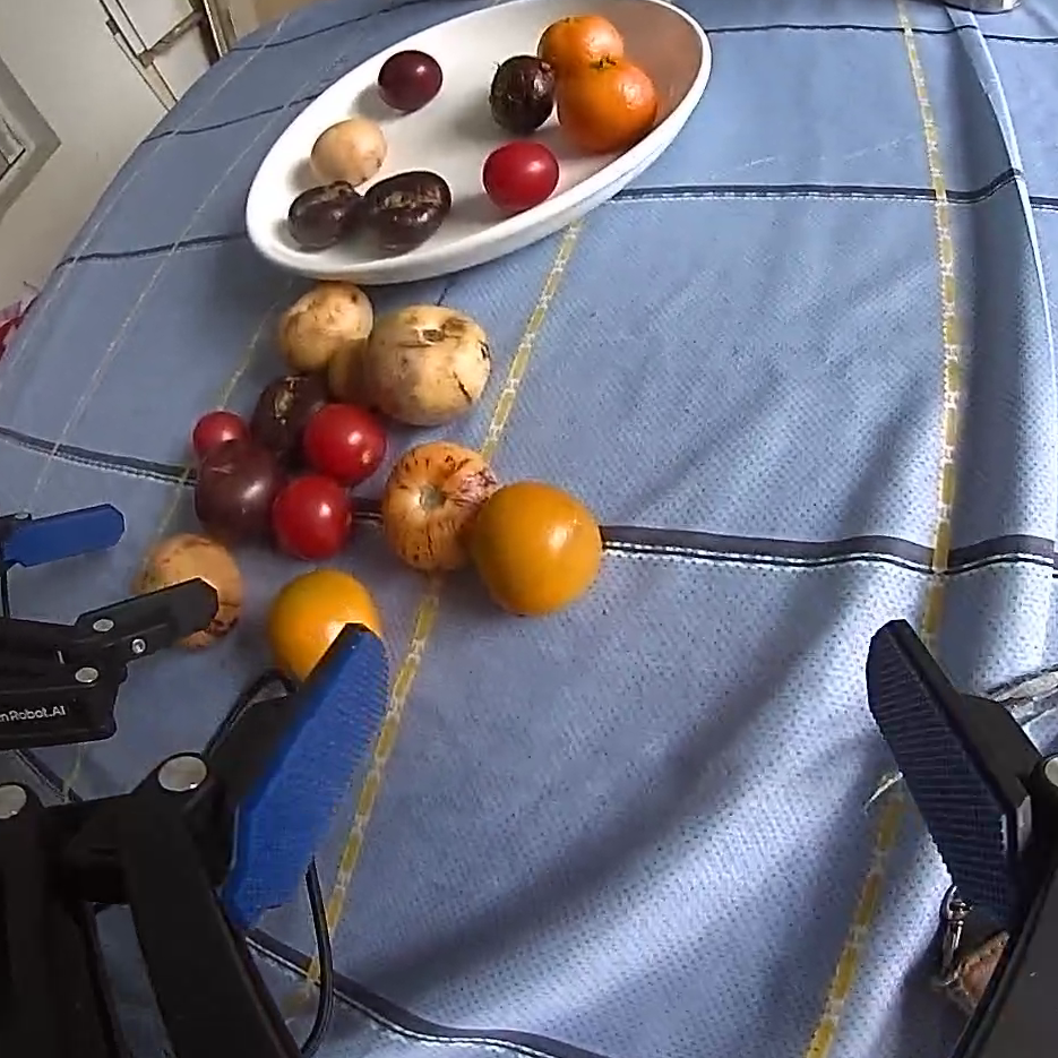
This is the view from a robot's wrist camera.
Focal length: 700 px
The orange fruit located at column 534, row 539 is roughly 3.6 cm across.
The z-distance from the camera to the orange fruit located at column 534, row 539 is 18.6 cm.
The distance from the camera to the white plate located at column 453, row 135 is 35.3 cm.
